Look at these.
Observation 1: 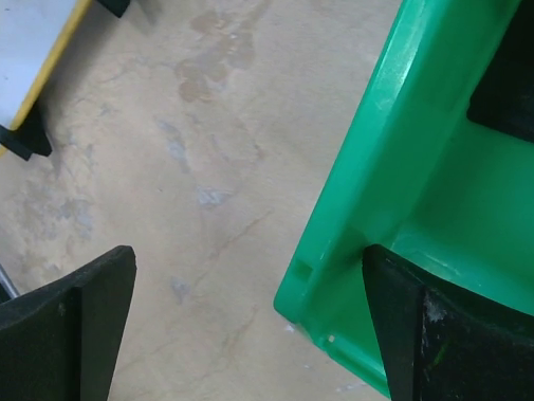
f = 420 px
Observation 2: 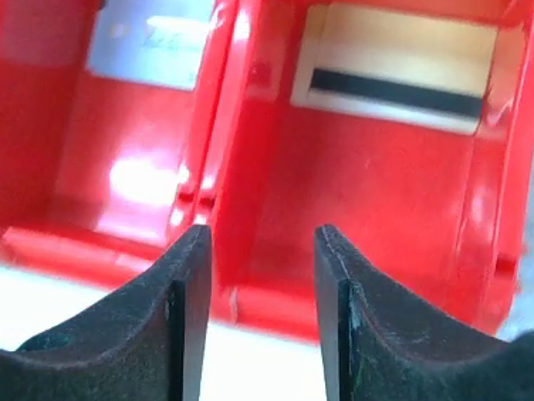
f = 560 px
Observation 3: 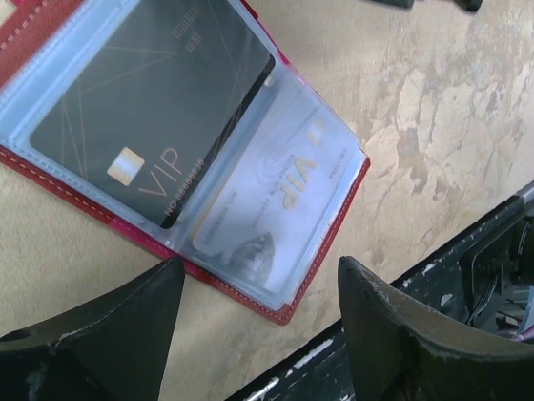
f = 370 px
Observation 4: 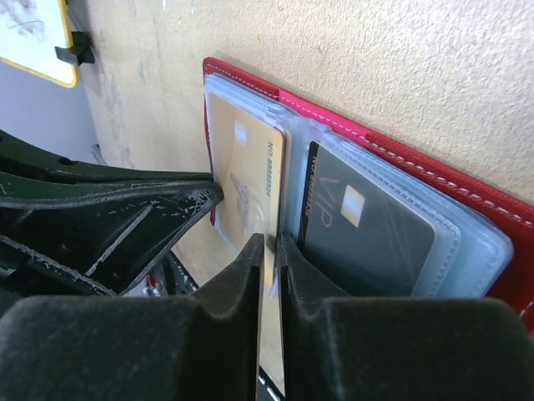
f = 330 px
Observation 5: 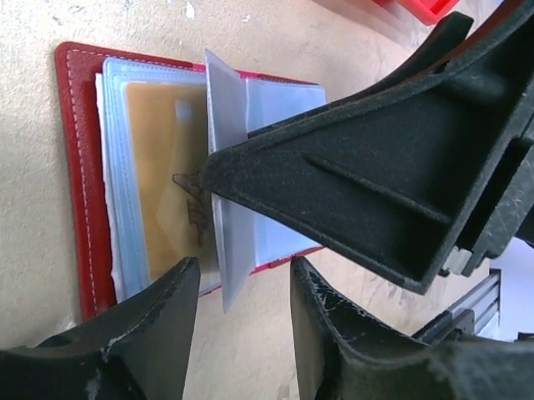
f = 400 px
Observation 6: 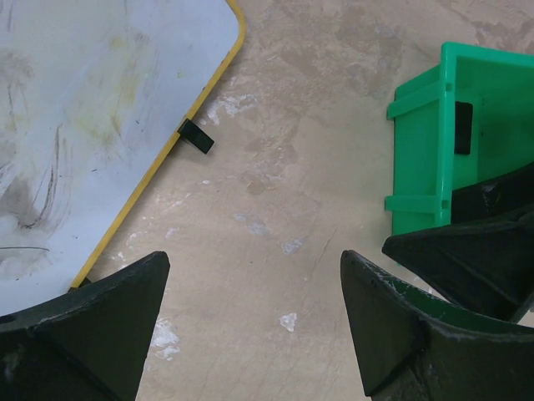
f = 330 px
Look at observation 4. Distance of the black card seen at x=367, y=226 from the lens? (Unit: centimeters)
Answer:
9.7 cm
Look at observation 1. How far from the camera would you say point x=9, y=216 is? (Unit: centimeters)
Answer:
39.3 cm
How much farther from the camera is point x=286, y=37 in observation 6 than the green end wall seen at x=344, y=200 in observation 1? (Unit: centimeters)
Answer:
18.2 cm
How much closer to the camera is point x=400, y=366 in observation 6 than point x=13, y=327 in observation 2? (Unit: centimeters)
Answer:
24.2 cm
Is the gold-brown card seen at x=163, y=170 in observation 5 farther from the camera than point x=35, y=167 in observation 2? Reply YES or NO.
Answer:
NO
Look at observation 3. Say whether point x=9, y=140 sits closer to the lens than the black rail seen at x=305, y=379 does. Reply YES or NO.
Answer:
YES
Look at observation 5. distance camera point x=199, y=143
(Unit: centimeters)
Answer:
17.6 cm
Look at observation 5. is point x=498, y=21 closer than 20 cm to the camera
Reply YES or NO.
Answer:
YES
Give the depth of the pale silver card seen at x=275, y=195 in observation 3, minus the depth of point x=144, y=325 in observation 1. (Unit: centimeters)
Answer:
-13.1 cm
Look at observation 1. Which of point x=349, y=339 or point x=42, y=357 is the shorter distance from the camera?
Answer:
point x=42, y=357
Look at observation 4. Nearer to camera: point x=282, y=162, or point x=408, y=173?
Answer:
point x=408, y=173
